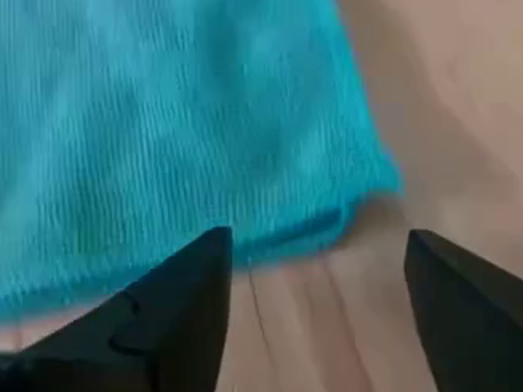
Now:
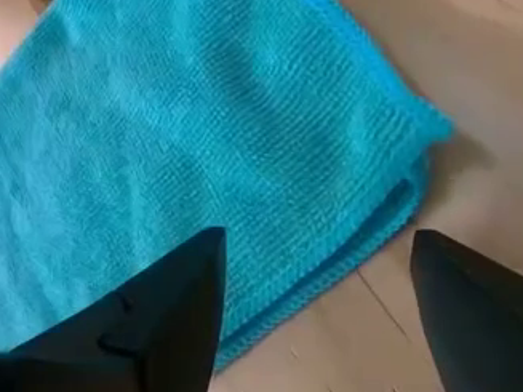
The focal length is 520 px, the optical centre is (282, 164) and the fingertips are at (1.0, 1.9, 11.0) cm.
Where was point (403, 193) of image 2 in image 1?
[330, 220]
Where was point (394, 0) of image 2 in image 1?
[391, 60]
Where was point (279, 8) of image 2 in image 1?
[290, 9]
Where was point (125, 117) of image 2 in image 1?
[84, 24]
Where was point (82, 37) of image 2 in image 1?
out of view
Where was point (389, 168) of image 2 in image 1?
[329, 193]
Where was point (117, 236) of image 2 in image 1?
[19, 135]
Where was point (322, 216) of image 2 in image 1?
[243, 207]
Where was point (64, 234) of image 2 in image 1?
out of view
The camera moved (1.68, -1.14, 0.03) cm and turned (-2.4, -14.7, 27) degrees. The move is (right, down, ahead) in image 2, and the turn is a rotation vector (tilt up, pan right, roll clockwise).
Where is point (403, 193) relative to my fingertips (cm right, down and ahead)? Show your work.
Match in image 1: (330, 220)
Lens distortion: small
Without the rotation = (330, 220) rotated by (2.4, 14.7, -27) degrees = (482, 140)
Shift in x = 482 - 403 = 79 px
Pixels from centre = 482 - 282 = 200 px
Depth = (focal length · move right - pixels from centre · move ahead) / shift = (520 · 1.68 - 200 · 0.03) / 79 = (873.6 - 6) / 79 = 867.6 / 79 = 11.0 cm
Right of the camera = (x - centre x) · depth / focal length = (403 - 282) · 11.0 / 520 = 2.6 cm
Down from the camera = (y - centre y) · depth / focal length = (193 - 164) · 11.0 / 520 = 0.6 cm
Offset = (right, down, depth) - fingertips = (2.6, 0.6, 11.0) - (1.0, 1.9, 11.0) = (1.6, -1.3, 0.0) cm
Would the fingertips close on that exact spot? maybe
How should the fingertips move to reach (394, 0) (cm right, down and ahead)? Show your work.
Match in image 1: (391, 60)
Lens distortion: small
Without the rotation = (391, 60) rotated by (2.4, 14.7, -27) degrees = (466, -46)
Shift in x = 466 - 394 = 72 px
Pixels from centre = 466 - 282 = 184 px
Depth = (focal length · move right - pixels from centre · move ahead) / shift = (520 · 1.68 - 184 · 0.03) / 72 = (873.6 - 5.52) / 72 = 868.08 / 72 = 12.1 cm
Right of the camera = (x - centre x) · depth / focal length = (394 - 282) · 12.1 / 520 = 2.6 cm
Down from the camera = (y - centre y) · depth / focal length = (0 - 164) · 12.1 / 520 = -3.8 cm
Offset = (right, down, depth) - fingertips = (2.6, -3.8, 12.1) - (1.0, 1.9, 11.0) = (1.6, -5.7, 1.1) cm
Would the fingertips close on that exact spot? no
